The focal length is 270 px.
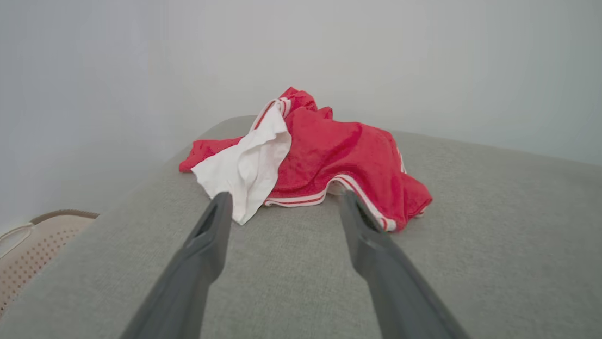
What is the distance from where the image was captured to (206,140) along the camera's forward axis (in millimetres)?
406

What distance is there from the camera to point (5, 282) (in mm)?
538

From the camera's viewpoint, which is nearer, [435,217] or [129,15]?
[435,217]

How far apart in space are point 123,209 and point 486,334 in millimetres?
362

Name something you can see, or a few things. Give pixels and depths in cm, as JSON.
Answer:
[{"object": "garment", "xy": [331, 155], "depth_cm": 30.0}, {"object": "beige perforated basket", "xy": [11, 259], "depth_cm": 55.0}]

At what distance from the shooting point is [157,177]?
1.158 feet

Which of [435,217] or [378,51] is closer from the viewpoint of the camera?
[435,217]

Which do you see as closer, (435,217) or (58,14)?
(435,217)

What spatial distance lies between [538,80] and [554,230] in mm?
397

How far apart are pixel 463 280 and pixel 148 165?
89.8 centimetres

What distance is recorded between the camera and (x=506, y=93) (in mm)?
550

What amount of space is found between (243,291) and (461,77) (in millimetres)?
577

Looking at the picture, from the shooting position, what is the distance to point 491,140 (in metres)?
0.606

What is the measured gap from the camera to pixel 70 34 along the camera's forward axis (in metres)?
0.553

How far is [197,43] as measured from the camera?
631 mm

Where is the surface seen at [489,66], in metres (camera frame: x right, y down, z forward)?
(0.372, -0.203, 0.531)

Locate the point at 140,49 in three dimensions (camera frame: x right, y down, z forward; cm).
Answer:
(-43.1, -32.4, 68.2)

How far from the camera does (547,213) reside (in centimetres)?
30.2
